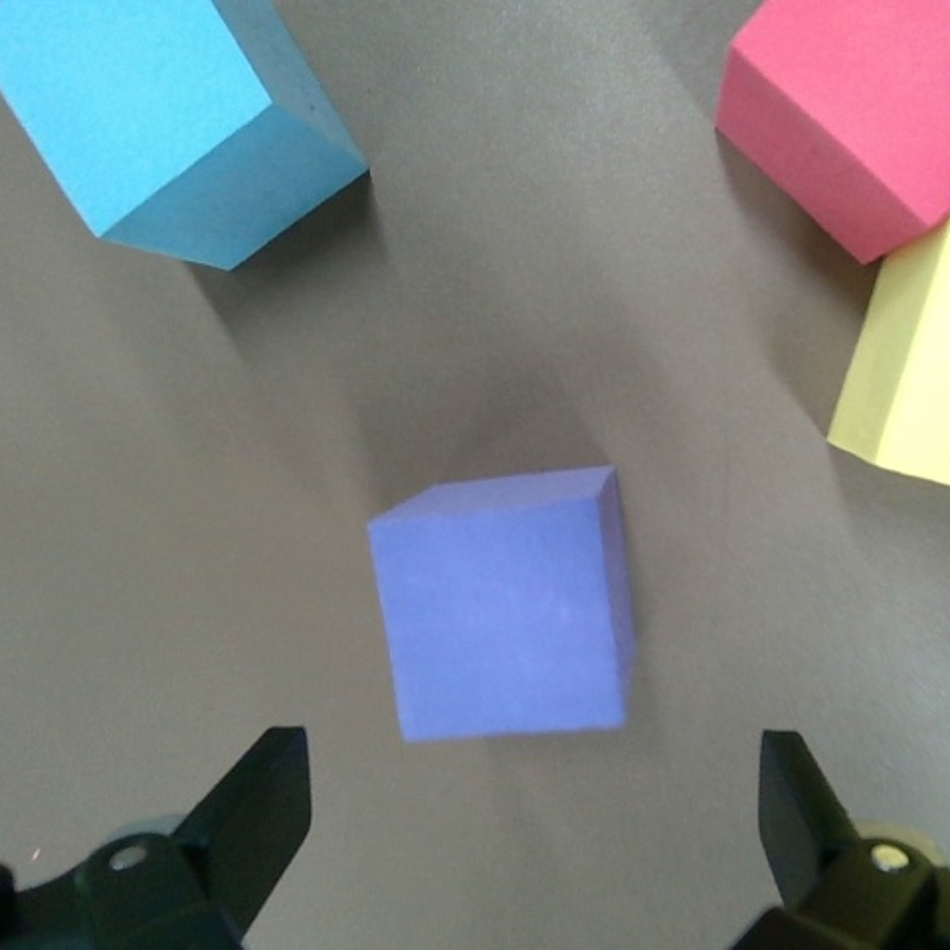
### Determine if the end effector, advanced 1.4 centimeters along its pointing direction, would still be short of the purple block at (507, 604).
Yes.

